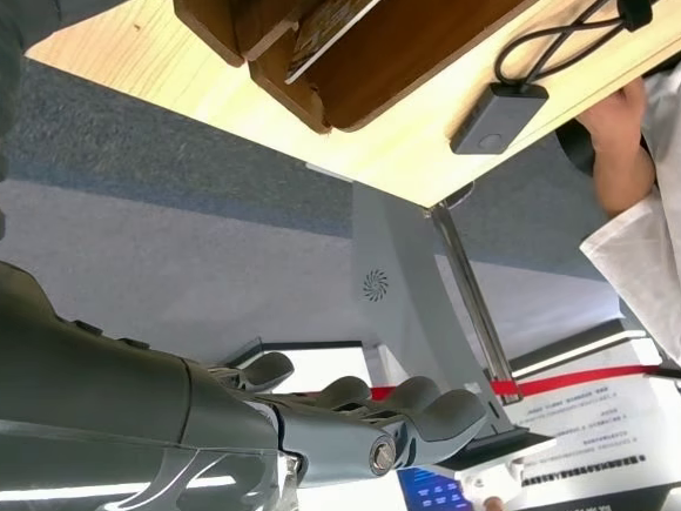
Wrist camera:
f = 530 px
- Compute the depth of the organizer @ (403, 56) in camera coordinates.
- Maybe 15.3 centimeters.
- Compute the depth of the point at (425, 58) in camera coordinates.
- Maybe 14.7 centimeters.
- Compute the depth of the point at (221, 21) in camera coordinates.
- Maybe 15.5 centimeters.
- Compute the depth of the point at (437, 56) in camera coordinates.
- Maybe 14.5 centimeters.
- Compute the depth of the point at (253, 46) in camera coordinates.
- Maybe 15.0 centimeters.
